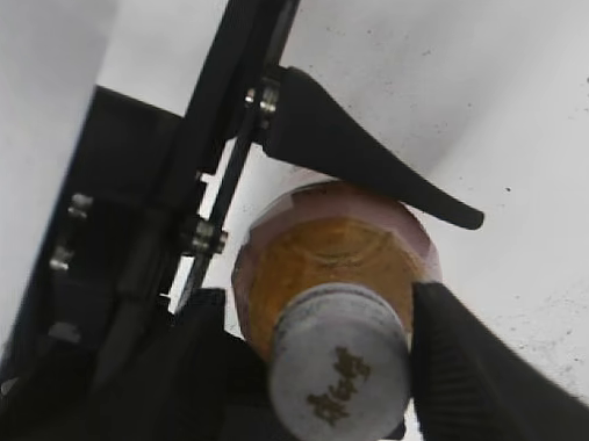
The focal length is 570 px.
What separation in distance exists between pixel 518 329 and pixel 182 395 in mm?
284

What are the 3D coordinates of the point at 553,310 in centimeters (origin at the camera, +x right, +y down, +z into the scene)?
(15.1, 5.2, 32.6)

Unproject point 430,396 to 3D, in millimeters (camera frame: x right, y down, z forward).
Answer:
(25, 32, 103)

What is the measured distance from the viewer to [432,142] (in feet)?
1.03

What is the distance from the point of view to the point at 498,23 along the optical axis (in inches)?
11.91

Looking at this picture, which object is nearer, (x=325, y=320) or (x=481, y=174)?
(x=325, y=320)

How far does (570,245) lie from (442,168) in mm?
87

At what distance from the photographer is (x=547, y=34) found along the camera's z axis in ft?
0.99

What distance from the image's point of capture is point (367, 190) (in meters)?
0.17

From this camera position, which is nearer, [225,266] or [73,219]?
[73,219]

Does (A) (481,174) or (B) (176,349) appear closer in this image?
(B) (176,349)

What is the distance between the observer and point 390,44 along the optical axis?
1.009 feet

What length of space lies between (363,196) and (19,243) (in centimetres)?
10.4

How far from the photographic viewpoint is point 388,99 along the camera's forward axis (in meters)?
0.31

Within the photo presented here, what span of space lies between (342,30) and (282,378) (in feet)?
0.79

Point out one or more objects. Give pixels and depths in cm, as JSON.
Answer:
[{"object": "white-grey cap", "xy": [337, 377], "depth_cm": 11.1}]

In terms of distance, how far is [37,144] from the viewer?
0.07m

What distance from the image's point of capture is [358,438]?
0.11 metres
